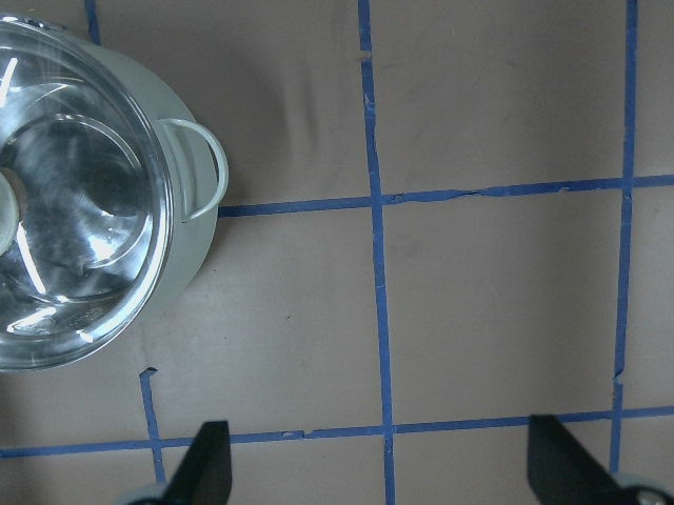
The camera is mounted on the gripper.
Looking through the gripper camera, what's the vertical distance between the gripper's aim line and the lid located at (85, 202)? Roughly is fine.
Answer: In the gripper frame, the vertical correction needed to align with the lid located at (85, 202) is 71 millimetres up.
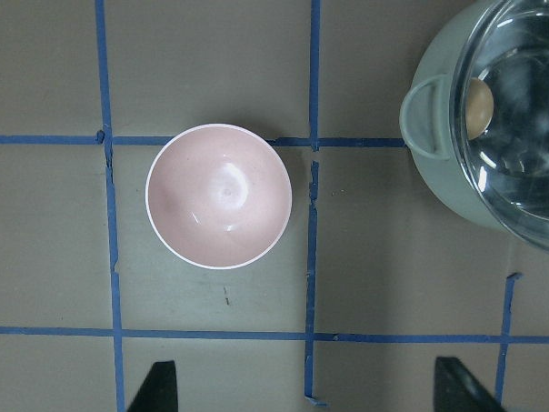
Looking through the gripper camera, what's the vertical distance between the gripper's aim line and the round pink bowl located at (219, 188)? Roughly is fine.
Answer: In the gripper frame, the vertical correction needed to align with the round pink bowl located at (219, 188) is 56 millimetres up.
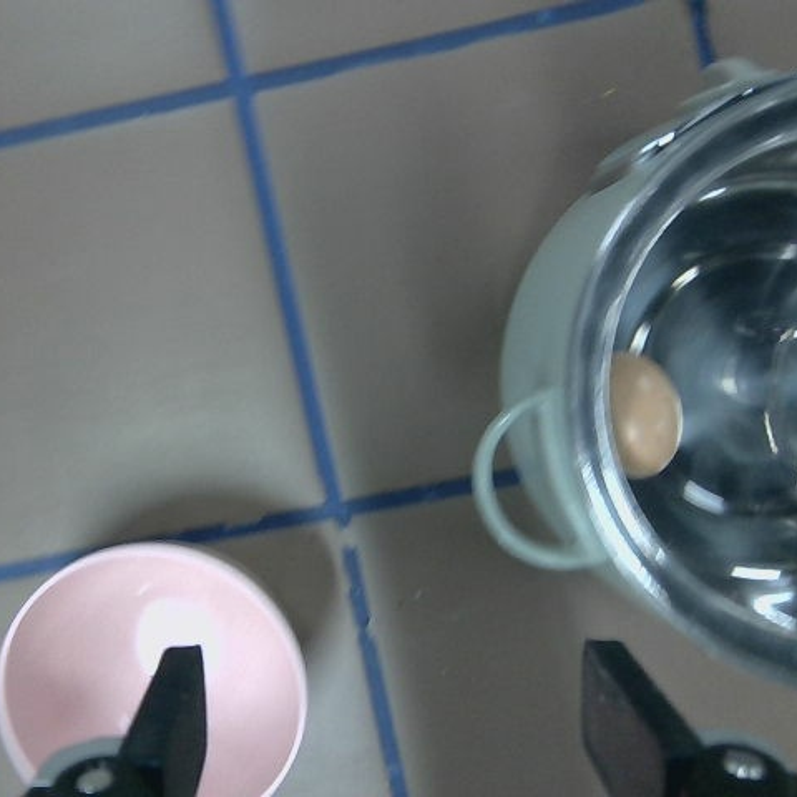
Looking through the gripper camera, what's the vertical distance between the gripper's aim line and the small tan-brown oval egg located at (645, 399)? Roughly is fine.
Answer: In the gripper frame, the vertical correction needed to align with the small tan-brown oval egg located at (645, 399) is 37 millimetres up.
